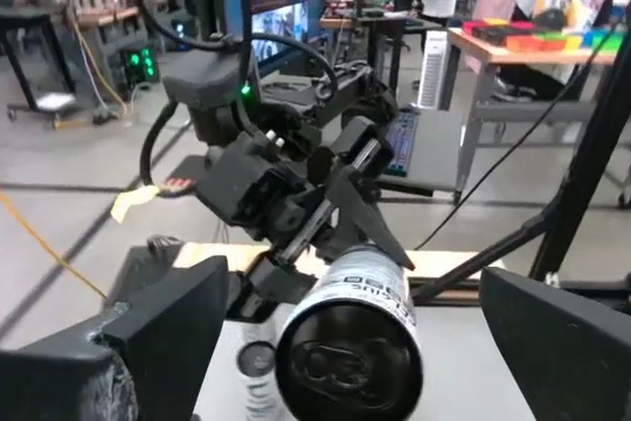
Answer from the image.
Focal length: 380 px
Determine the lateral and vertical displacement of the end effector required to align it with the can @ <349, 372> in the gripper frame.
Answer: Left 0.0 inches; down 1.7 inches.
How far ahead, along the approach direction, is the can @ <349, 372> from the gripper fingers?
Answer: 0.4 inches.
